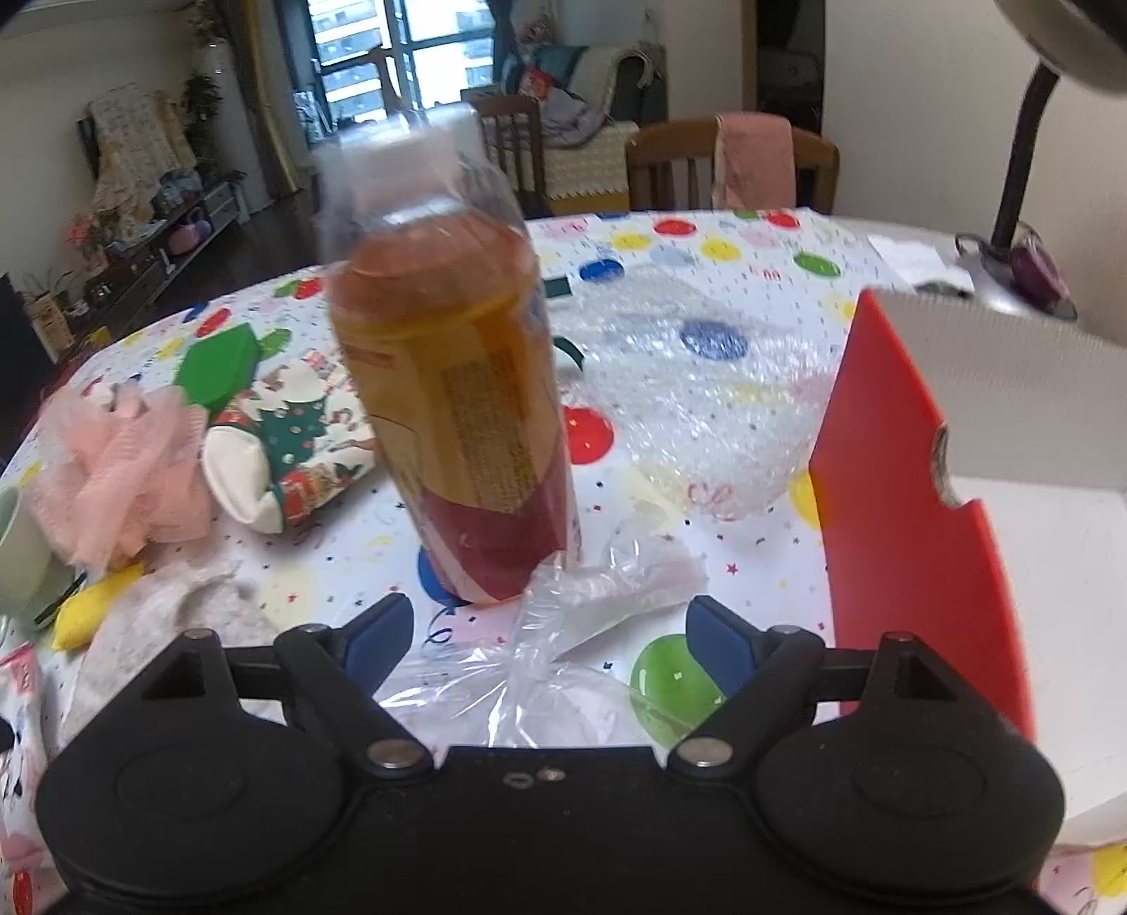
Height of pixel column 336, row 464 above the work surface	3.0 centimetres.
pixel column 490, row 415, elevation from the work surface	10.0 centimetres.
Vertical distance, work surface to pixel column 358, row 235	15.5 centimetres.
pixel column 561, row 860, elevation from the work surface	13.8 centimetres.
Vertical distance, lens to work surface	19.7 centimetres.
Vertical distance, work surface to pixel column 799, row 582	0.0 centimetres.
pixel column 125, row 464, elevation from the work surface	8.0 centimetres.
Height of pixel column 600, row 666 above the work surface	0.0 centimetres.
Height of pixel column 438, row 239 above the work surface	15.0 centimetres.
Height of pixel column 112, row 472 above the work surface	8.1 centimetres.
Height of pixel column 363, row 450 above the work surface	2.7 centimetres.
